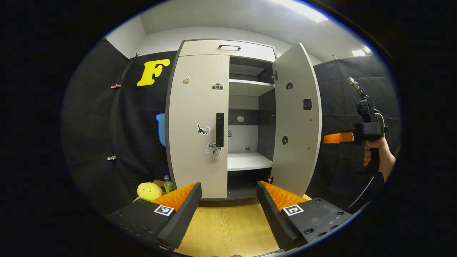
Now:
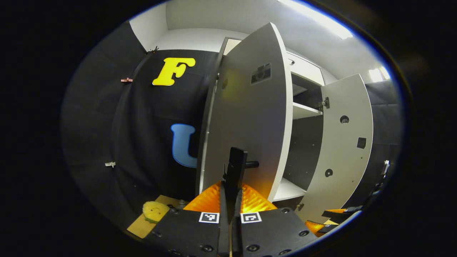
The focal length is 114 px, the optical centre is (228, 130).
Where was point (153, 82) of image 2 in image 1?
[138, 84]
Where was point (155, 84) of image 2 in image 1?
[139, 85]
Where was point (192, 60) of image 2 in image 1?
[167, 60]
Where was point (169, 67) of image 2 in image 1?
[149, 70]
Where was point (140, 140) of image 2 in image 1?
[133, 132]
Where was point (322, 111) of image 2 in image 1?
[274, 84]
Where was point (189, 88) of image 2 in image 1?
[166, 84]
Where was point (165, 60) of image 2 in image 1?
[145, 64]
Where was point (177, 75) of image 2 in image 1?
[156, 75]
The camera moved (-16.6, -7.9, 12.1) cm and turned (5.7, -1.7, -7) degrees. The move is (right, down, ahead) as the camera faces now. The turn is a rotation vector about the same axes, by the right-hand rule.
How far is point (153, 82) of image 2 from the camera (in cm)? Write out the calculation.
Match in image 1: (138, 84)
Lens distortion: too large to triangulate
Depth by eye: about 65.1 cm
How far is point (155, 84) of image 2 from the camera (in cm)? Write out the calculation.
Match in image 1: (139, 85)
Lens distortion: too large to triangulate
Depth by eye: about 65.4 cm
